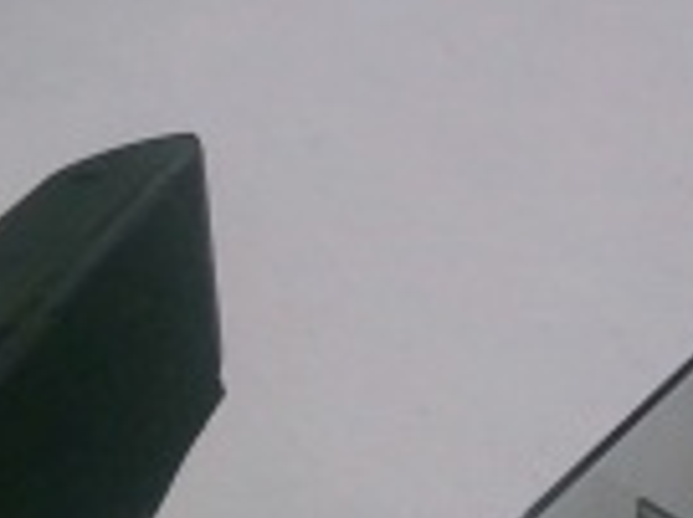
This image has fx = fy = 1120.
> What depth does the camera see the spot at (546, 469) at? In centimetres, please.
24.5 cm
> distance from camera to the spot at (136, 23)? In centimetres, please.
46.4 cm
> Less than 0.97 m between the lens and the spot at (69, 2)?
yes
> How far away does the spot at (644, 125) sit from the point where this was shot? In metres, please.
0.348 m
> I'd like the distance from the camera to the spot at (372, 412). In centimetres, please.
26.7 cm
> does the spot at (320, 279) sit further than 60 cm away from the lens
no
